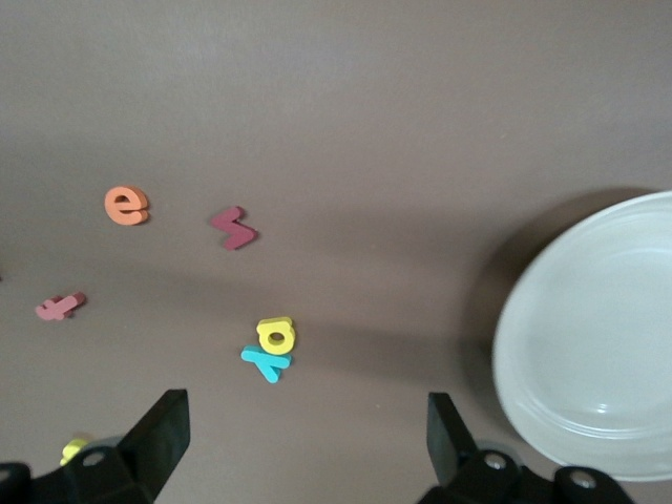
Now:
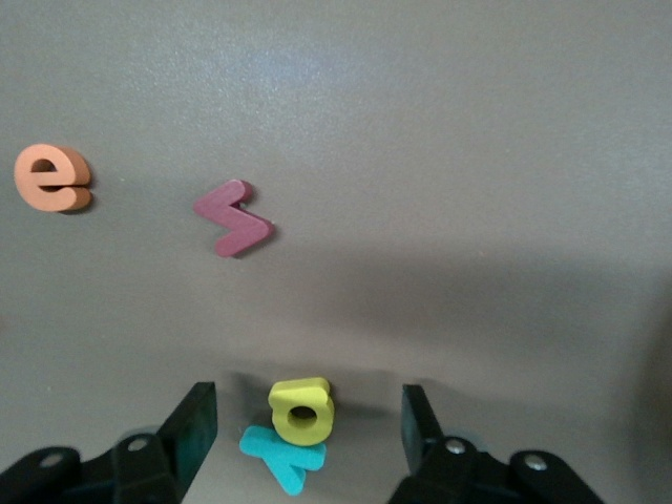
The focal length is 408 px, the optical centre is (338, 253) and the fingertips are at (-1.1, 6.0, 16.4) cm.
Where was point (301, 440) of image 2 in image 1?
[276, 351]
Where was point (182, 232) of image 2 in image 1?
[203, 235]
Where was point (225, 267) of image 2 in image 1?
[228, 255]
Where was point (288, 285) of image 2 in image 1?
[266, 264]
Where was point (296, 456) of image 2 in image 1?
[273, 360]
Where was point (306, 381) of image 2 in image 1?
[278, 318]
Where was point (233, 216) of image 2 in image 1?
[233, 227]
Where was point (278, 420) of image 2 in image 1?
[262, 340]
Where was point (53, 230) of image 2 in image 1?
[126, 235]
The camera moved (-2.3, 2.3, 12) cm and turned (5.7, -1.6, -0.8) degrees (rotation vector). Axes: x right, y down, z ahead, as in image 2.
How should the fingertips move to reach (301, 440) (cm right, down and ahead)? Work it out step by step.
Same point in image 1: (276, 351)
Lens distortion: small
Without the rotation = (276, 351) rotated by (-5.7, 1.6, 0.8) degrees = (284, 394)
Parallax in y = 394 − 440 = -46 px
Pixels from centre = 394 − 253 = 141 px
Depth = (focal length × move down − pixels from centre × move ahead) / parallax = (408 × 2.3 − 141 × 12) / (-46) = (938.4 − 1692) / (-46) = -753.6 / (-46) = 16.4 cm
Right of the camera = (x − centre x) × depth / focal length = (301 − 338) × 16.4 / 408 = -1.5 cm
Down from the camera = (y − centre y) × depth / focal length = (440 − 253) × 16.4 / 408 = 7.5 cm
From the fingertips = (right, down, depth) − fingertips = (-1.5, 7.5, 16.4) − (-1.1, 6.0, 16.4) = (-0.4, 1.5, 0.0) cm
If I closed now, would that point be between the fingertips? maybe
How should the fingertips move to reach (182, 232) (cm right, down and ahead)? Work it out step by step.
Same point in image 1: (203, 235)
Lens distortion: small
Without the rotation = (203, 235) rotated by (-5.7, 1.6, 0.8) degrees = (215, 274)
Parallax in y = 274 − 232 = 42 px
Pixels from centre = 274 − 253 = 21 px
Depth = (focal length × move down − pixels from centre × move ahead) / parallax = (408 × 2.3 − 21 × 12) / 42 = (938.4 − 252) / 42 = 686.4 / 42 = 16.3 cm
Right of the camera = (x − centre x) × depth / focal length = (182 − 338) × 16.3 / 408 = -6.2 cm
Down from the camera = (y − centre y) × depth / focal length = (232 − 253) × 16.3 / 408 = -0.8 cm
From the fingertips = (right, down, depth) − fingertips = (-6.2, -0.8, 16.3) − (-1.1, 6.0, 16.4) = (-5.1, -6.8, -0.1) cm
If I closed now, would that point be between the fingertips? no
